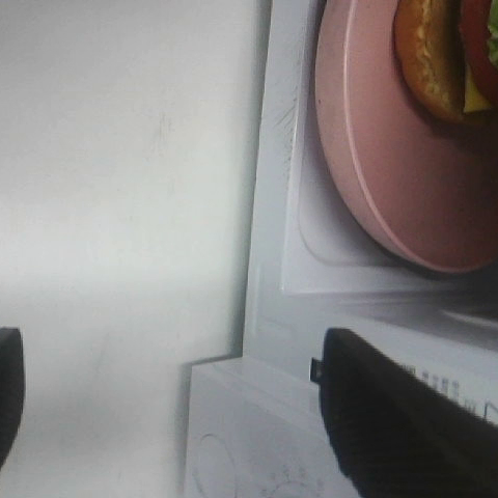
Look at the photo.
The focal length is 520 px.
Q: How far does the burger at 450,42 sit to either side of the jaws?
A: right 14 centimetres B: left 14 centimetres
A: A
Q: To have my jaws aim straight at the burger at 450,42, which way in my camera view: up or down?
A: up B: down
A: A
Q: How far left or right should I steer the arm to line up with the pink plate at 420,181?
A: left 14 centimetres B: right 14 centimetres
A: B
